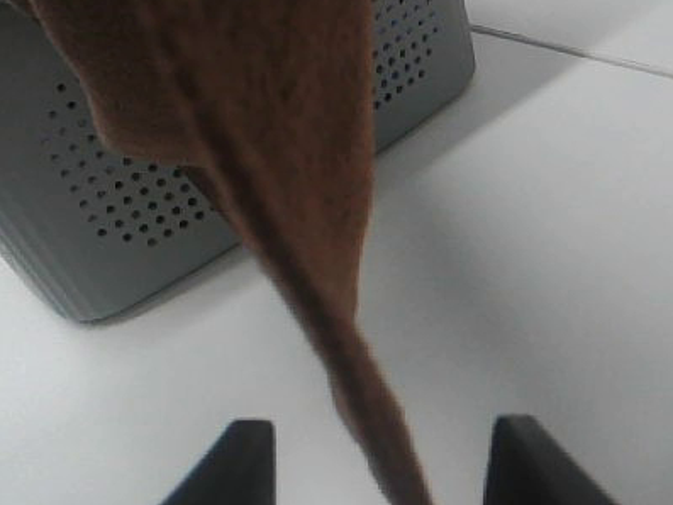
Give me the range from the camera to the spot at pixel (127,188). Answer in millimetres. roughly 380 mm
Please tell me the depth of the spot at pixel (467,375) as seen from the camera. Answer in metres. roughly 0.312 m
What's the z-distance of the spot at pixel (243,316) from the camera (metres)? roughly 0.375 m
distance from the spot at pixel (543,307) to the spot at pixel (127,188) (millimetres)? roughly 188 mm
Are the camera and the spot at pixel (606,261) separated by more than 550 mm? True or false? false
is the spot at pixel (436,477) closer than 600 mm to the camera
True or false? true
